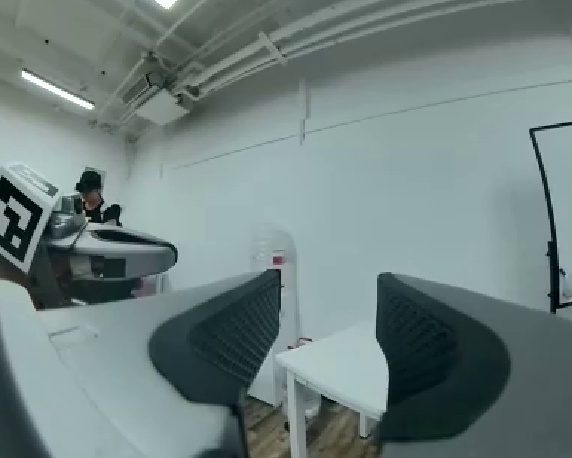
**Question:** If you measured from the camera, would the spot at pixel x=345, y=269 or the table located at x=345, y=365 be closer?
**Answer:** the table located at x=345, y=365

**Question:** Calculate the distance from the spot at pixel x=345, y=269 to the table located at x=345, y=365.
**Answer:** 0.79 metres

**Question:** Depth estimate for the spot at pixel x=354, y=97, please.
**Answer:** 1.53 metres

